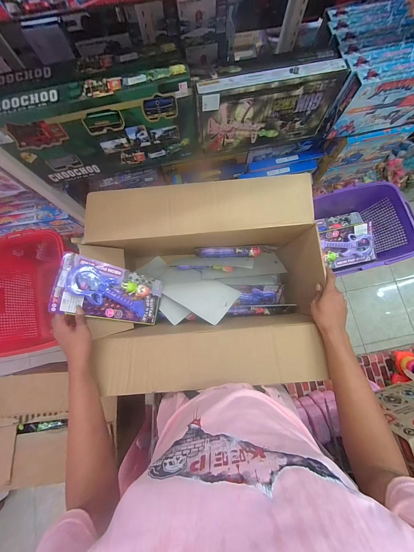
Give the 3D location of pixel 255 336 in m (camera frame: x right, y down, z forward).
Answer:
(0.122, 0.152, 0.510)

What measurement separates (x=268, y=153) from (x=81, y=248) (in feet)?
2.711

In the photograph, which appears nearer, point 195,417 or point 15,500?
point 195,417

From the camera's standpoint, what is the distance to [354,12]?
2.029 feet

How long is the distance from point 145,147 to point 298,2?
2.026 ft

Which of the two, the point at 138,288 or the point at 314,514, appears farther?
the point at 138,288

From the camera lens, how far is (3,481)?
58.1 cm

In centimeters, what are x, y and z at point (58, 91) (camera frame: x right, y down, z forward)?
(-36.4, -45.2, 49.7)

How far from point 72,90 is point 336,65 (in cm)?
71.4

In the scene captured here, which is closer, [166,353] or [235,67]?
[166,353]

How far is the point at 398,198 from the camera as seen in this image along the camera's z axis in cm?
69.6

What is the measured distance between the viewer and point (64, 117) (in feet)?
1.681

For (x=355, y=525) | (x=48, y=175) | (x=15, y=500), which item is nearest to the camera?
(x=355, y=525)

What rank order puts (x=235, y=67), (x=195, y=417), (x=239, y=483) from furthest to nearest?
(x=235, y=67) > (x=195, y=417) > (x=239, y=483)

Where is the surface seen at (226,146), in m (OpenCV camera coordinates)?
(0.069, -0.464, 0.724)

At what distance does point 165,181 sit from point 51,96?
455mm

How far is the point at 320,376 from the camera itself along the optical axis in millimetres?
465

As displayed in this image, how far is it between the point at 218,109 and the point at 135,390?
797 millimetres

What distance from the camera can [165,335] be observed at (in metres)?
0.531

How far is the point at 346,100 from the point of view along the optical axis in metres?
0.630

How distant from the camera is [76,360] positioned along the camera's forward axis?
1.434 feet

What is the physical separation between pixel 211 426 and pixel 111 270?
48.1 centimetres

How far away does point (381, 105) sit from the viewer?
0.661 m
